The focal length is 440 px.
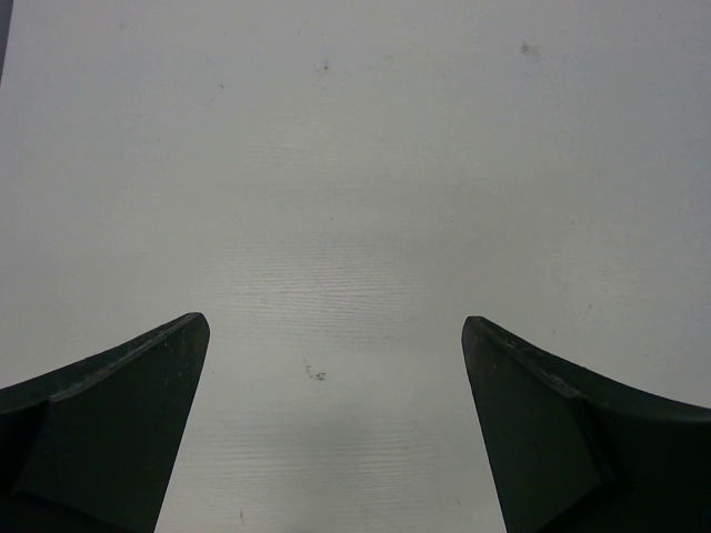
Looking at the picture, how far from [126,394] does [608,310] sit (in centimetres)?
37.2

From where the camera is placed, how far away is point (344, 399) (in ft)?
1.11

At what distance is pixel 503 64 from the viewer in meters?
0.40

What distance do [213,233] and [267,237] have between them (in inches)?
1.74

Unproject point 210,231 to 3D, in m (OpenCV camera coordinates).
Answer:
(-0.116, -0.035, 0.359)

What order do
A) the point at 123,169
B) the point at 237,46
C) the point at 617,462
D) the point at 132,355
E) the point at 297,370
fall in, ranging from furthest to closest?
the point at 237,46
the point at 123,169
the point at 297,370
the point at 132,355
the point at 617,462

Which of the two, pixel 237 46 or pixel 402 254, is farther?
pixel 237 46

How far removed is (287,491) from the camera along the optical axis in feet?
1.07

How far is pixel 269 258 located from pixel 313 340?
0.08m

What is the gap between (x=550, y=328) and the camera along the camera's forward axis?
35.4 cm

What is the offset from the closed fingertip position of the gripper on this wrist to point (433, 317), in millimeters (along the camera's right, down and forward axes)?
(73, 18, 203)

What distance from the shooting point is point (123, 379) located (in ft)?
0.31

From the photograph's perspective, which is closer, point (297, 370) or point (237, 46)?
point (297, 370)

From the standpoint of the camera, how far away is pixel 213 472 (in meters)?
0.33

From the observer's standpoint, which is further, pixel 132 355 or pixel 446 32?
pixel 446 32

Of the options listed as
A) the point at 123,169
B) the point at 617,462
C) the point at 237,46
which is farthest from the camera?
the point at 237,46

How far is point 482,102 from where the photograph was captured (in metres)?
0.39

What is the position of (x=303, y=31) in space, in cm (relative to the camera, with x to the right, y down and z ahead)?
(-4.3, -22.2, 39.5)

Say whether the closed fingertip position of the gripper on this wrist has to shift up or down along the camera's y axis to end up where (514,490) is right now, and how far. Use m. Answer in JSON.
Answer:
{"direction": "down", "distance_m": 0.036}

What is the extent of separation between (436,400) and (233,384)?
15.9 cm

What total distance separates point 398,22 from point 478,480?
0.40 m

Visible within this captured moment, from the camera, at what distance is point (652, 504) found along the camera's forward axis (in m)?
0.06

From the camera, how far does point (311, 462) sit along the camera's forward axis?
0.33 metres

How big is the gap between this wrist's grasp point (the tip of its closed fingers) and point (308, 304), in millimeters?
203

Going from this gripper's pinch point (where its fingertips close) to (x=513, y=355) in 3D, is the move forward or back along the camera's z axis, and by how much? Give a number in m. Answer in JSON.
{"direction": "back", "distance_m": 0.044}

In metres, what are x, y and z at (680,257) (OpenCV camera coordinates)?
(0.283, -0.014, 0.368)

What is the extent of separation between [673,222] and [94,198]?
0.50 meters
